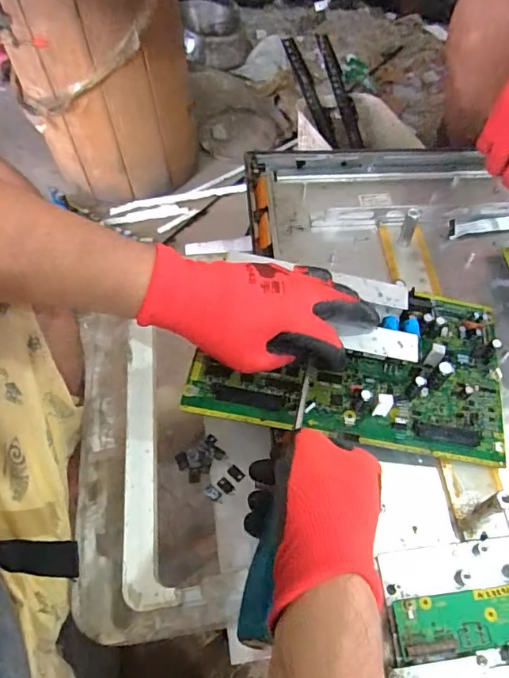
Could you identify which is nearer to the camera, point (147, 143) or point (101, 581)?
point (101, 581)

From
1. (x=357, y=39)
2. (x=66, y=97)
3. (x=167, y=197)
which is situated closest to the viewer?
(x=66, y=97)

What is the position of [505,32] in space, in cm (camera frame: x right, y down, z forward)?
(28.2, -33.8, 53.8)

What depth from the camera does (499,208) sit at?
1.891ft

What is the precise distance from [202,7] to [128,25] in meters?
0.731

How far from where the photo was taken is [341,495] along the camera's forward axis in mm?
262

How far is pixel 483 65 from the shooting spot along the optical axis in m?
0.572

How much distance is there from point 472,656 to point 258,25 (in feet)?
5.401

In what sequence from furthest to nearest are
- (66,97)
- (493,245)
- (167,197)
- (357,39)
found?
(357,39)
(167,197)
(66,97)
(493,245)

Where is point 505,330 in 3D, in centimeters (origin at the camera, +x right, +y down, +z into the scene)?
(27.7, -0.8, 49.6)

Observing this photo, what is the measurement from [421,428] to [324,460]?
17.2cm

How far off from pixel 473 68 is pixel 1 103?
1.155 metres

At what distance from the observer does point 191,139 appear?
3.515 ft

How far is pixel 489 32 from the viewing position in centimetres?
54.4

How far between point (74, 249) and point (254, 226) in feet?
0.864

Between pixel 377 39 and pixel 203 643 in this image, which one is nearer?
pixel 203 643

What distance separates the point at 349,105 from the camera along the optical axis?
1.029m

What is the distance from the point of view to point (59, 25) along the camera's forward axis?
0.782m

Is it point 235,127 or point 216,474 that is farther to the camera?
point 235,127

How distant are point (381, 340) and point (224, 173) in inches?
31.04

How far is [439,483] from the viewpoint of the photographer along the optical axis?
1.310ft

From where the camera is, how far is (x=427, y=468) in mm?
409

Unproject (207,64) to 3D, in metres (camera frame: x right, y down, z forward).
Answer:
(-0.105, -0.690, 1.331)
